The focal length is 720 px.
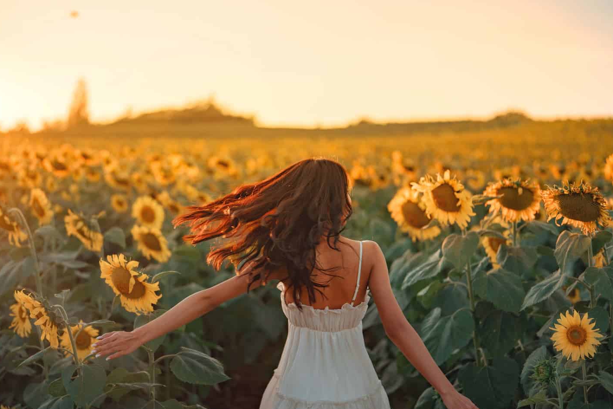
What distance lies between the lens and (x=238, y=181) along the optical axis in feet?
31.3

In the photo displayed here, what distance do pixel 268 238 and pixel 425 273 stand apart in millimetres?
1032

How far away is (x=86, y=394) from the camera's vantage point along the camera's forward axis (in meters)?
2.65

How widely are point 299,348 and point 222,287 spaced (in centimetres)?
39

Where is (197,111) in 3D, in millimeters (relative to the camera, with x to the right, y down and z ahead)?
(-9517, -8074, 63239)

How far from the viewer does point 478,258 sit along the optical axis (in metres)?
4.02

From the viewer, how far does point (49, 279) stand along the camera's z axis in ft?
15.2

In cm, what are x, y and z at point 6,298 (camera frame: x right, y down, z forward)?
(-164, 51, 391)

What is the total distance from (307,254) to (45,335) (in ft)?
3.51

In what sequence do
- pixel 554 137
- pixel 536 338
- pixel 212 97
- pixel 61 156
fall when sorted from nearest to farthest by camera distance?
1. pixel 536 338
2. pixel 61 156
3. pixel 554 137
4. pixel 212 97

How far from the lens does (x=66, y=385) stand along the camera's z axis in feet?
8.72

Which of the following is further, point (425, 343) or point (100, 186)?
point (100, 186)

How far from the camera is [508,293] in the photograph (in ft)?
10.8

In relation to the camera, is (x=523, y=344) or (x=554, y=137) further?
(x=554, y=137)

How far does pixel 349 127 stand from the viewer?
189 ft

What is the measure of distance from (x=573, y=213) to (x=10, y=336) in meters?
2.93

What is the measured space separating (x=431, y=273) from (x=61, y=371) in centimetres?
172

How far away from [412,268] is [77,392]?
81.8 inches

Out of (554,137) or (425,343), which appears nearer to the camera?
(425,343)

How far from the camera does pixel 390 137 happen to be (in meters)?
40.6

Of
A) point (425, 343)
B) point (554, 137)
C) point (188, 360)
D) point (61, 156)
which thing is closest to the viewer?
point (188, 360)

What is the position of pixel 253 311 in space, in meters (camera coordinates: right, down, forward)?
(-0.38, 0.77, 5.22)

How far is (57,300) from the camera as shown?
10.6ft
